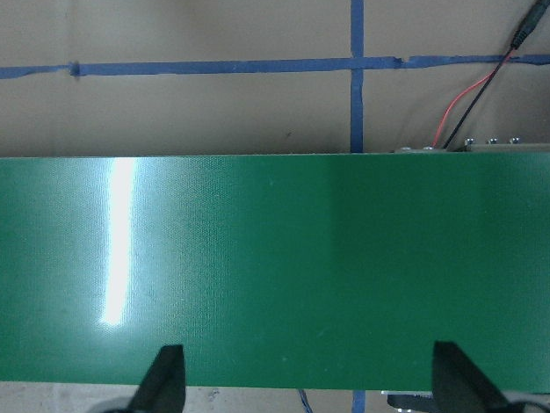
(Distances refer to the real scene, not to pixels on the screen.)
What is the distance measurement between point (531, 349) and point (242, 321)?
0.182 meters

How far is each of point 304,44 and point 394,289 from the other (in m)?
0.206

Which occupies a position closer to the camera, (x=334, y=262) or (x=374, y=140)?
(x=334, y=262)

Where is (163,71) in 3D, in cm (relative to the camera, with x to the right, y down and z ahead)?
(-9.3, -11.2, 34.1)

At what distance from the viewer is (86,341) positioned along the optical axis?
10.62 inches

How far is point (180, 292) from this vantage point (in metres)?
0.267

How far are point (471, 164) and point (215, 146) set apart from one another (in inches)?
7.55

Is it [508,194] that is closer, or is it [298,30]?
[508,194]

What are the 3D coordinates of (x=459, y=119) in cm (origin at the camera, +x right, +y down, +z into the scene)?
(14.8, -6.9, 32.6)

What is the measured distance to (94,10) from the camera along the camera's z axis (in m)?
0.344

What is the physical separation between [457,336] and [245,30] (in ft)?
0.912

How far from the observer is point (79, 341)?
0.270 metres

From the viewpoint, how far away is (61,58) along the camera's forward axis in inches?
13.60

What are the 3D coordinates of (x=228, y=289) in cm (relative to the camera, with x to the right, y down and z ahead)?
(-3.0, 5.4, 26.6)

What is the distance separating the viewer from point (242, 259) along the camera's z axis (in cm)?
26.5

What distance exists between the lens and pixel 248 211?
0.870 ft

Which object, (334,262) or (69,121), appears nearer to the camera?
(334,262)

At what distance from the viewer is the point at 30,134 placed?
0.346m

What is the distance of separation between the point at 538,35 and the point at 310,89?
18.5 centimetres

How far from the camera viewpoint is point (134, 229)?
0.270m

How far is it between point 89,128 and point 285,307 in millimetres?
224
